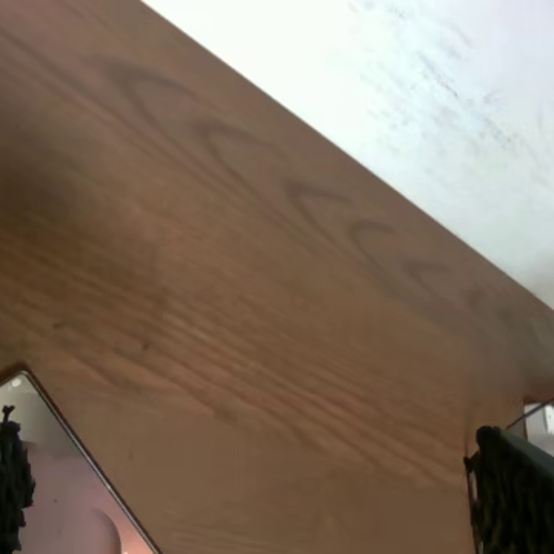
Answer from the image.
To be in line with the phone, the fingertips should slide 0.106 m to the left.
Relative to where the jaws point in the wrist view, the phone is 0.181 m down.
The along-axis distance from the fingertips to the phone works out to 0.125 m.
